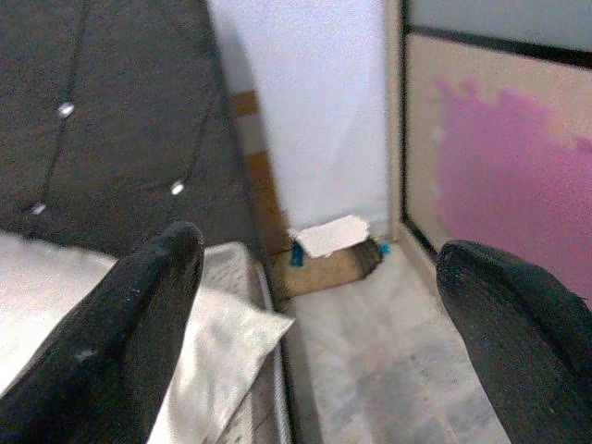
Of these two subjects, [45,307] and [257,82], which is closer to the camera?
[45,307]

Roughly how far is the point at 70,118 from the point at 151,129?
137 mm

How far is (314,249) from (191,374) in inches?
29.17

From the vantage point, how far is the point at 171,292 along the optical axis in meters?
0.078

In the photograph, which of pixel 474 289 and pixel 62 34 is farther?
pixel 62 34

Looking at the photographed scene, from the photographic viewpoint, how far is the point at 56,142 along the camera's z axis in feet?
2.257

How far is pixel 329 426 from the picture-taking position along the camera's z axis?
840mm

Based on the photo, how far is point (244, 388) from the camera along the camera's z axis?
484 millimetres

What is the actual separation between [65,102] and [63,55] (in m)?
0.077

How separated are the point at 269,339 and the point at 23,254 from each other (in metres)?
0.486

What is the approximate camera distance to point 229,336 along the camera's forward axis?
1.718 ft

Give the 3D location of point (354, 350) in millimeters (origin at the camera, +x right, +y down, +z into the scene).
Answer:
(142, 334, 991)

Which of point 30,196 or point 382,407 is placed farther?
point 382,407

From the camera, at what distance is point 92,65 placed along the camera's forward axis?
0.634 metres

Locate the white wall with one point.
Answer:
[305,103]

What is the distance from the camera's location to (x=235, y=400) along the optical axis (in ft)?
1.553

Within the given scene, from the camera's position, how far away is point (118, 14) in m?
0.604

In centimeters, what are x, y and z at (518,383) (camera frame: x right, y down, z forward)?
(4.0, 3.0, 7.1)
